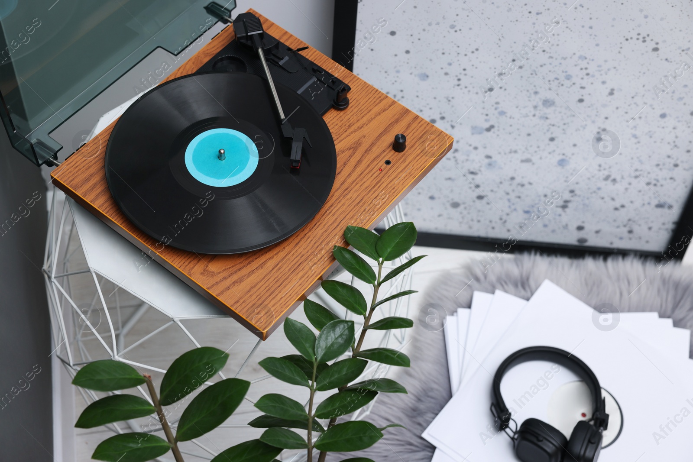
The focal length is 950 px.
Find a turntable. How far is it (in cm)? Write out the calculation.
Position in the image: (251, 167)
Opposite edges: (78, 201), (448, 136)
Size in pixels = √((448 - 78)² + (201 - 136)²) = 376 px
True size ≈ 48.0 cm
Depth = focal length · true size / size in pixels = 950 · 48.0 / 376 = 121.3 cm
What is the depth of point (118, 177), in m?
1.175
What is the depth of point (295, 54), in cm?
131.7
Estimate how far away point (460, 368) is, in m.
1.676
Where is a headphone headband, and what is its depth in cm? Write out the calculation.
Position in the image: (555, 359)
Opposite edges: (494, 377), (601, 388)
Size in pixels = √((601 - 494)² + (388 - 377)²) = 108 px
True size ≈ 17.6 cm
Depth = focal length · true size / size in pixels = 950 · 17.6 / 108 = 154.8 cm
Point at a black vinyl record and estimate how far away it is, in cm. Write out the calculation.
Position in the image: (209, 198)
Opposite edges: (105, 159), (334, 167)
Size in pixels = √((334 - 105)² + (167 - 159)²) = 229 px
True size ≈ 28.9 cm
Depth = focal length · true size / size in pixels = 950 · 28.9 / 229 = 119.9 cm
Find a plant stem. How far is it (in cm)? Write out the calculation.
Position in the image: (370, 311)
Opposite edges: (355, 357), (383, 262)
Size in pixels = √((383 - 355)² + (357 - 262)²) = 99 px
True size ≈ 11.1 cm
Depth = focal length · true size / size in pixels = 950 · 11.1 / 99 = 106.5 cm
